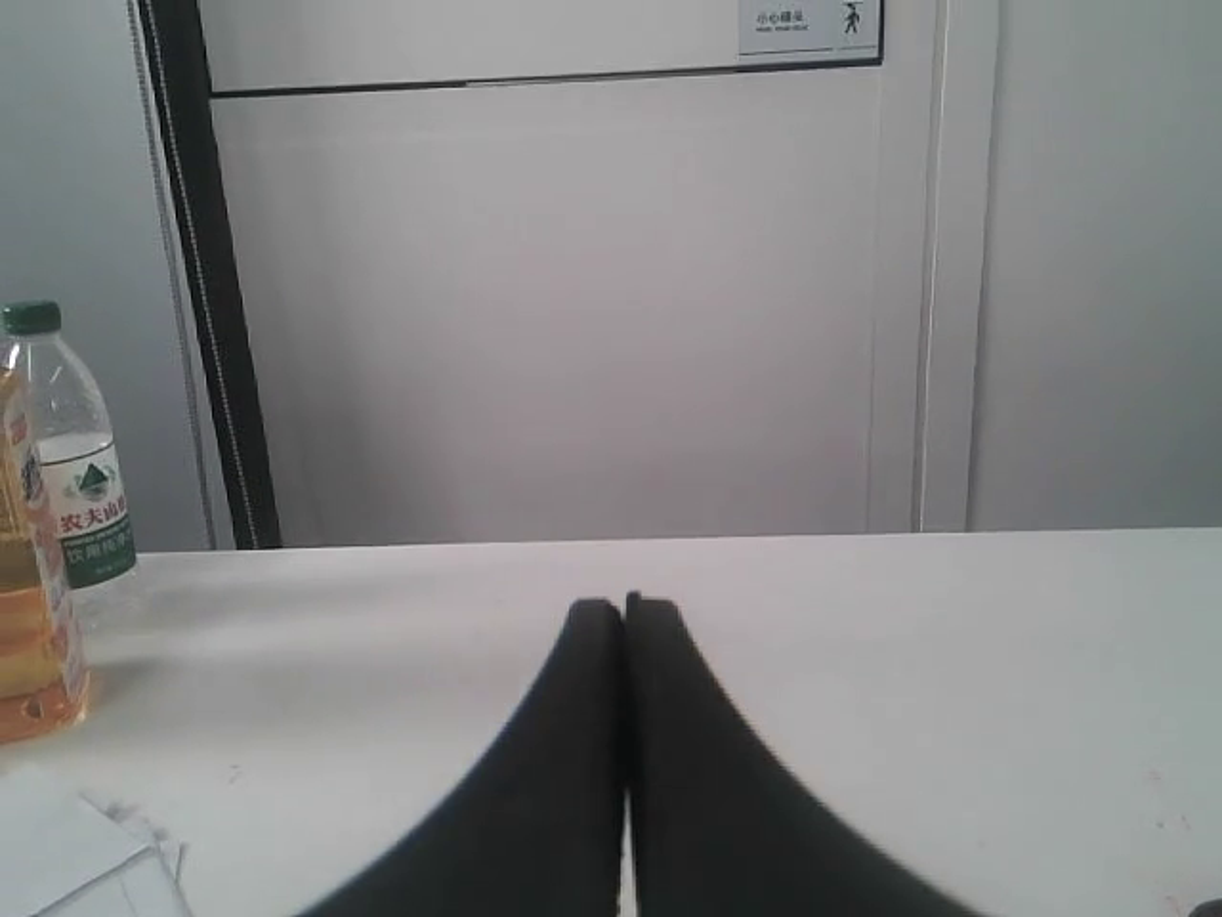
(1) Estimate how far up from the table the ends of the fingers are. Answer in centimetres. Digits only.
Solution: 23.4
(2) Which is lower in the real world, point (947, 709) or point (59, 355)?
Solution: point (947, 709)
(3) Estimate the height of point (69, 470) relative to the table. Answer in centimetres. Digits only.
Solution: 12.2
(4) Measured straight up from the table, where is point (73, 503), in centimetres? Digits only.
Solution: 10.0
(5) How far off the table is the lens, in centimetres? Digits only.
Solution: 29.7
